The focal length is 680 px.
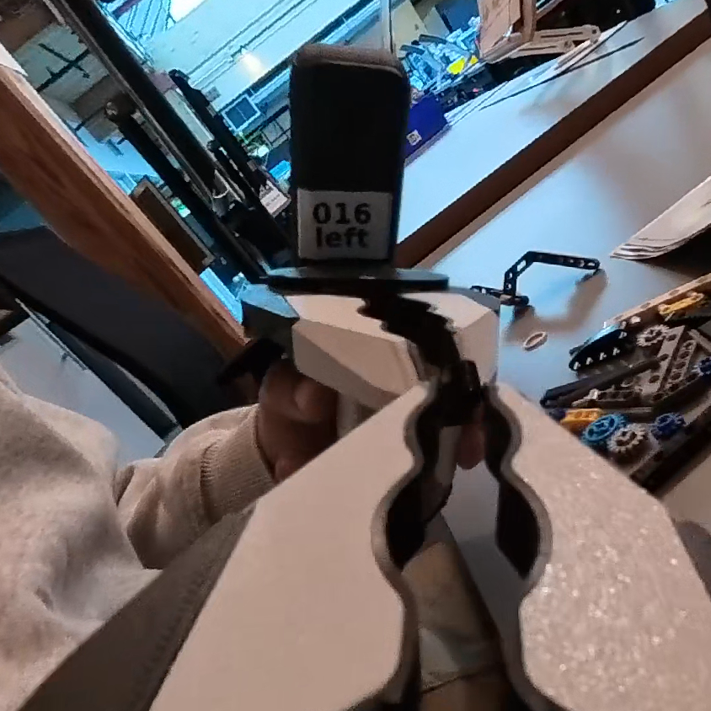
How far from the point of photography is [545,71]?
1.607 metres

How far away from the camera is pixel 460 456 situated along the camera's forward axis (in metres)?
0.208

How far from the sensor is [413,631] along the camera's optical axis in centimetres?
7.4

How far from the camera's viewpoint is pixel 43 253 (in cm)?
141.9

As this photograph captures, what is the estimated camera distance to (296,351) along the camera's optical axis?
0.208 metres

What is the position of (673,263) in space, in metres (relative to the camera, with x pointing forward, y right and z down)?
(0.396, 0.196, -0.055)

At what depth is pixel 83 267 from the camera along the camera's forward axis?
149.1 centimetres

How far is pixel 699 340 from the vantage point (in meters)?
0.299

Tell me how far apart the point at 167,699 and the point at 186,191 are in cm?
100.1

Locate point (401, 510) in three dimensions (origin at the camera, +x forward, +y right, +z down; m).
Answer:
(0.099, 0.008, 0.023)

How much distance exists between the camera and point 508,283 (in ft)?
1.676

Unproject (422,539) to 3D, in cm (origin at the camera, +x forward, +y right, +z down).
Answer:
(11.0, 1.2, 3.1)

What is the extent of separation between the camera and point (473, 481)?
33.9 centimetres
